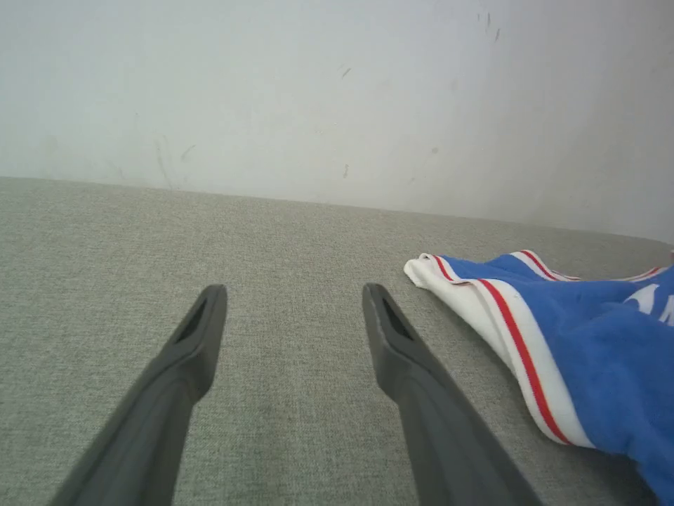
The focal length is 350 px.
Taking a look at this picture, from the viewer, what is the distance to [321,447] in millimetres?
155

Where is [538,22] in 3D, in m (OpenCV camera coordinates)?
(0.250, -0.287, 0.437)

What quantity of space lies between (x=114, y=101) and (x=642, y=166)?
2.654 feet

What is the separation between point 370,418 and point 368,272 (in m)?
0.120

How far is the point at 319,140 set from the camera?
0.482 m

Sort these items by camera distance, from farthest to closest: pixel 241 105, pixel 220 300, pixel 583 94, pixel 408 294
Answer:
pixel 583 94, pixel 241 105, pixel 408 294, pixel 220 300

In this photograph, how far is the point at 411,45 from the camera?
0.429 m

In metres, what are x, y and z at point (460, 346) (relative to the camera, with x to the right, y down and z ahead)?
(0.076, 0.058, 0.225)

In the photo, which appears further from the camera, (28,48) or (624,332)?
(28,48)

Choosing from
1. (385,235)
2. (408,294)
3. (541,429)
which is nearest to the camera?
(541,429)

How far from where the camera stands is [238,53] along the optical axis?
0.402m

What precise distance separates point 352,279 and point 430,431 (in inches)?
7.70

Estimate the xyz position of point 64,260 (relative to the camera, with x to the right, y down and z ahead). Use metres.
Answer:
(-0.184, 0.005, 0.219)

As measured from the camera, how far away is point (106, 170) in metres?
0.456

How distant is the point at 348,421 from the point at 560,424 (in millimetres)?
98

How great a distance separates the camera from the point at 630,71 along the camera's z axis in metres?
0.494

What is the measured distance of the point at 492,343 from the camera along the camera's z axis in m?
0.206

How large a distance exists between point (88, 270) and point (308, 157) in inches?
13.43

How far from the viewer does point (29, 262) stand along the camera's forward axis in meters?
0.211

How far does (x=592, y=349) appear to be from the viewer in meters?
0.171

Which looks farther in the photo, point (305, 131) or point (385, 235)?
point (305, 131)

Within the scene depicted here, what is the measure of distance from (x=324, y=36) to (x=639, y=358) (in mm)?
419

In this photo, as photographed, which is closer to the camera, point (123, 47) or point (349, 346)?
point (349, 346)
